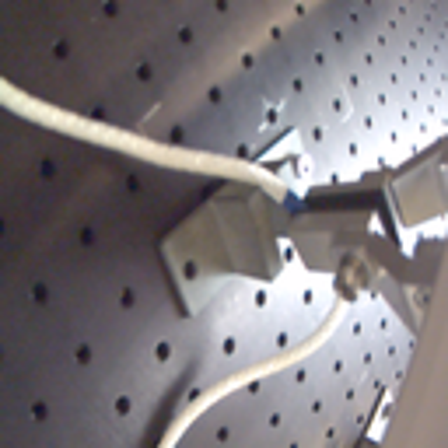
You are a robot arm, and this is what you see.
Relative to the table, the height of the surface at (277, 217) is 2.0 cm.
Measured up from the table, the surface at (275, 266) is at 2.8 cm.
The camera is 13.9 cm above the table.
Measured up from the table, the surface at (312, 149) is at 0.0 cm.
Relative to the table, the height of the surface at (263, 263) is 2.6 cm.
